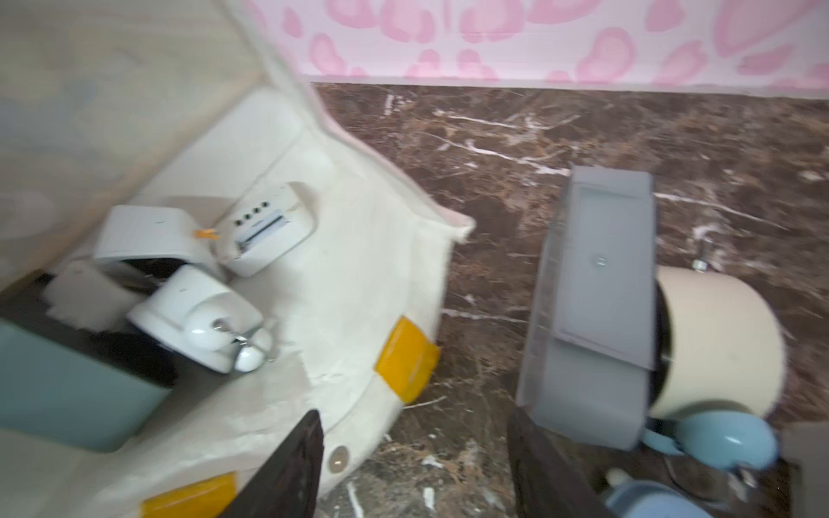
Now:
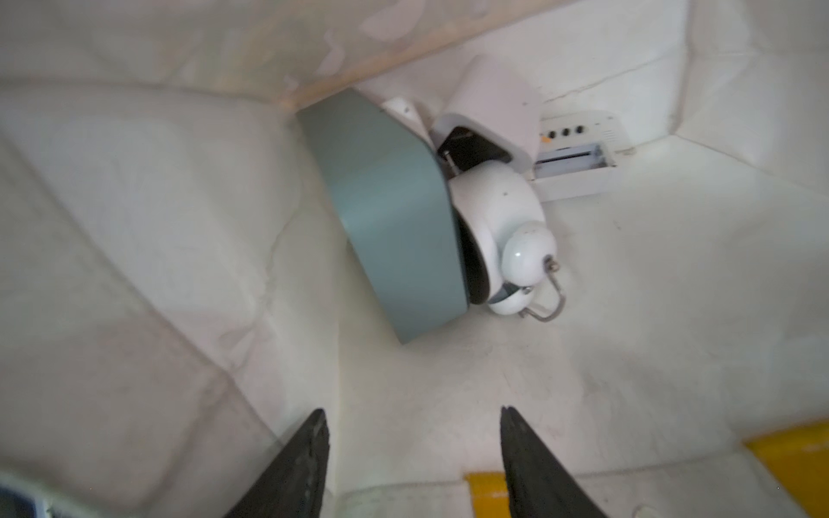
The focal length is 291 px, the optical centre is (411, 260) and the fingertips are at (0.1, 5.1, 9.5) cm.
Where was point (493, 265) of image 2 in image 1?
[189, 346]
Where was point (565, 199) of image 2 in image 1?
[285, 253]
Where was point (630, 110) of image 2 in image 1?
[309, 169]
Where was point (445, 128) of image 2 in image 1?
[116, 265]
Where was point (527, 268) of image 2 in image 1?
[204, 336]
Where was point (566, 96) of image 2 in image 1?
[259, 181]
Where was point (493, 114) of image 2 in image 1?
[133, 243]
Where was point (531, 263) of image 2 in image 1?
[204, 332]
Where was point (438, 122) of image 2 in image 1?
[102, 266]
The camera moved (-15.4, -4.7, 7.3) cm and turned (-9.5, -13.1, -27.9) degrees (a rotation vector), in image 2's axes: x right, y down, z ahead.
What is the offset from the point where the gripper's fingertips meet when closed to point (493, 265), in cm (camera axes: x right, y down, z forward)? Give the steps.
Same point in image 1: (189, 346)
Lens distortion: small
Without the rotation = (189, 346) rotated by (9.5, 13.1, 27.9) degrees = (278, 207)
Shift in x = 278 − 493 = -215 px
Pixels from centre = 278 − 411 = -133 px
Depth = (focal length × move right − pixels from centre × move ahead) / shift = (291 × (-15.4) − (-133) × 7.3) / (-215) = (-4481.4 − (-970.9)) / (-215) = -3510.5 / (-215) = 16.3 cm
Right of the camera = (x − centre x) × depth / focal length = (493 − 411) × 16.3 / 291 = 4.6 cm
Down from the camera = (y − centre y) × depth / focal length = (265 − 260) × 16.3 / 291 = 0.3 cm
Offset = (right, down, depth) − fingertips = (4.6, 0.3, 16.3) − (0.1, 5.1, 9.5) = (4.5, -4.8, 6.8) cm
Between the fingers? no
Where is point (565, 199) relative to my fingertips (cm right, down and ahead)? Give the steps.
Same point in image 1: (285, 253)
Lens distortion: small
Without the rotation = (285, 253) rotated by (9.5, 13.1, 27.9) degrees = (381, 167)
Shift in x = 381 − 565 = -184 px
Pixels from centre = 381 − 411 = -30 px
Depth = (focal length × move right − pixels from centre × move ahead) / shift = (291 × (-15.4) − (-30) × 7.3) / (-184) = (-4481.4 − (-219)) / (-184) = -4262.4 / (-184) = 23.2 cm
Right of the camera ≈ 12.3 cm
Down from the camera ≈ -4.5 cm
Offset = (right, down, depth) − fingertips = (12.3, -4.5, 23.2) − (0.1, 5.1, 9.5) = (12.2, -9.6, 13.7) cm
Between the fingers? no
